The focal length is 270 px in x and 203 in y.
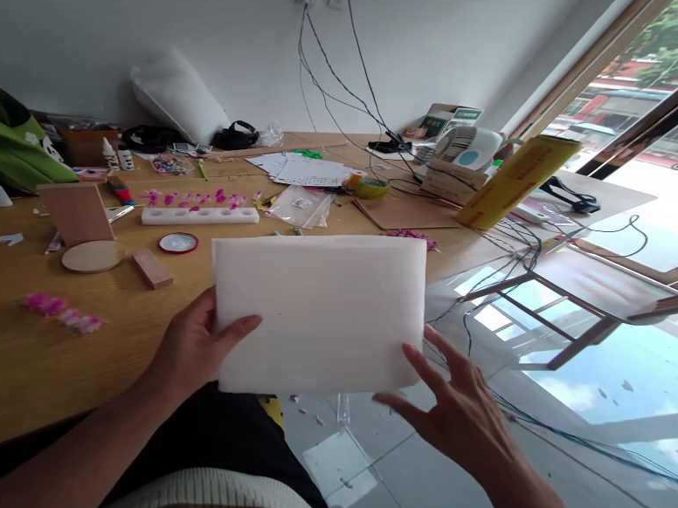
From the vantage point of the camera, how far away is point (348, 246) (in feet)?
0.876

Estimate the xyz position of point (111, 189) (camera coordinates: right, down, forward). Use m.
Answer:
(-0.566, -0.211, 0.559)

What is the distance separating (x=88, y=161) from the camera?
0.577 meters

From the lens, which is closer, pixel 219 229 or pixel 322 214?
pixel 219 229

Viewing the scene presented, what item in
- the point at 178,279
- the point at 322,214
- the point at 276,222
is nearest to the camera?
the point at 178,279

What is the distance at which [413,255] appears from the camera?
0.307m

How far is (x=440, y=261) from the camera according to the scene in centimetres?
72.0

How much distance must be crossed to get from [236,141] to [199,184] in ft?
1.526

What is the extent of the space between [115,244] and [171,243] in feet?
0.316

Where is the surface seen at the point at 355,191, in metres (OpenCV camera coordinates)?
(0.051, -0.264, 0.891)

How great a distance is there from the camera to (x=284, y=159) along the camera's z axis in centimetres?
102.4

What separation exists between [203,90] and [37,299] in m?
1.082

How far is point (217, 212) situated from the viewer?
56.7 cm

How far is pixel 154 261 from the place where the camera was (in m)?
0.411

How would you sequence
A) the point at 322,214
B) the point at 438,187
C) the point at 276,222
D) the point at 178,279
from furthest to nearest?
the point at 438,187, the point at 322,214, the point at 276,222, the point at 178,279

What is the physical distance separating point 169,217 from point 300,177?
49.9 centimetres

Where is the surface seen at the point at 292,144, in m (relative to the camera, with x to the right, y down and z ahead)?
(-0.205, -0.677, 1.204)

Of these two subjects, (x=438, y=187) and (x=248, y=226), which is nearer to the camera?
(x=248, y=226)

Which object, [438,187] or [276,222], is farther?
[438,187]

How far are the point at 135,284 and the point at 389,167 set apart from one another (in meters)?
1.142

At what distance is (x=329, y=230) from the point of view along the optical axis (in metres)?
0.673

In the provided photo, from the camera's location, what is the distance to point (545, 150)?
0.718 m

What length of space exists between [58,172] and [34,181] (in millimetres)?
57
